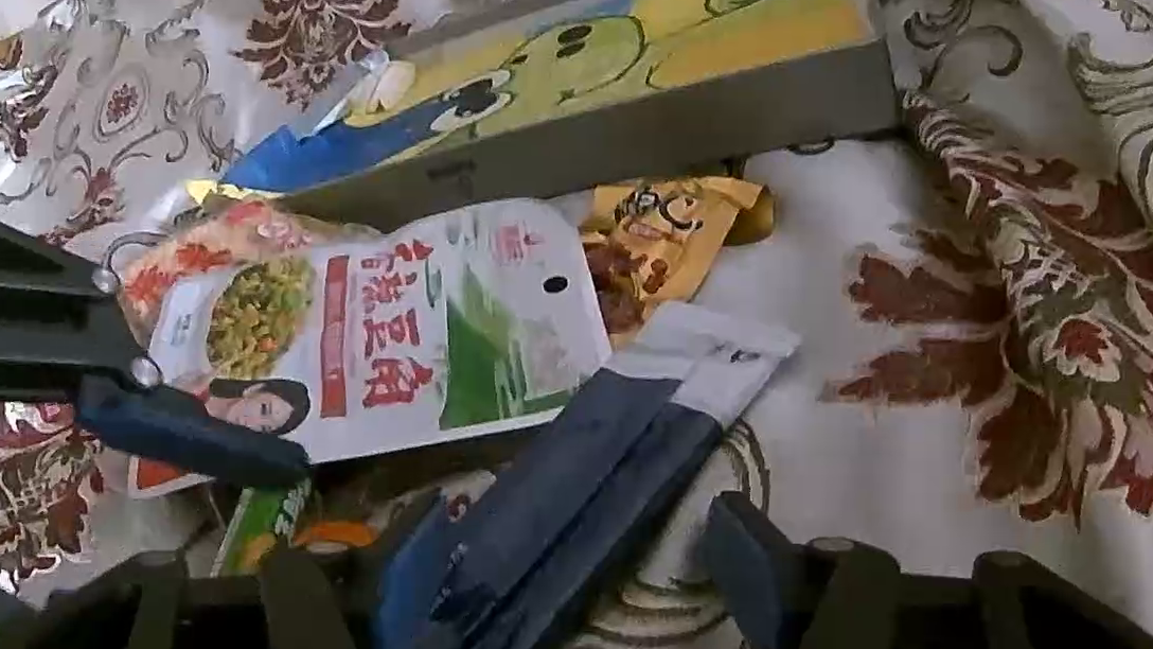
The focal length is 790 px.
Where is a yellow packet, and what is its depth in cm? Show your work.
Pixel: (657, 233)
Endpoints: (591, 269), (770, 221)
Span in pixels = √((770 − 591)² + (269 − 221)²) = 185 px
Real span ≈ 6.3 cm
Depth = focal length × real span ÷ span in pixels = 790 × 6.3 ÷ 185 = 26.9 cm
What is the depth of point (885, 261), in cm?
21.9
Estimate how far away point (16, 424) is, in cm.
29.4
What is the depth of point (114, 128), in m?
0.589
